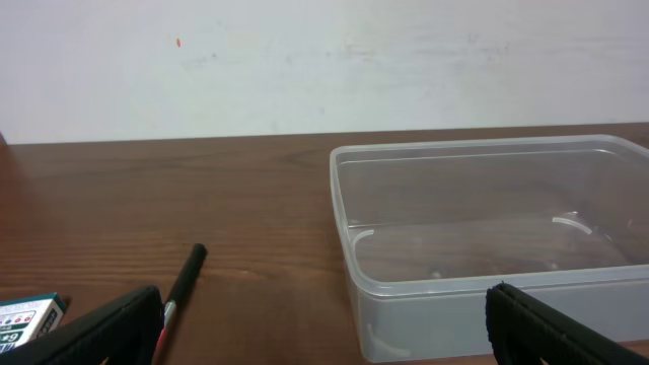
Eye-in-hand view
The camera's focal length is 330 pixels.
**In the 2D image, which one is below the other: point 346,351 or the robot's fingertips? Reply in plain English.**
Point 346,351 appears below the robot's fingertips in the 2D image.

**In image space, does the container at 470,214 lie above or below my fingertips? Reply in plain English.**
The container at 470,214 appears above the fingertips in the photo.

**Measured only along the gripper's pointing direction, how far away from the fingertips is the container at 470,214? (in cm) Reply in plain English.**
The container at 470,214 is 26.2 centimeters ahead.

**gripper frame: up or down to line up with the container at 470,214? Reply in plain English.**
It's down in the gripper's frame.

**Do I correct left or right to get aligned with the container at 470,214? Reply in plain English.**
Confirmed: right.

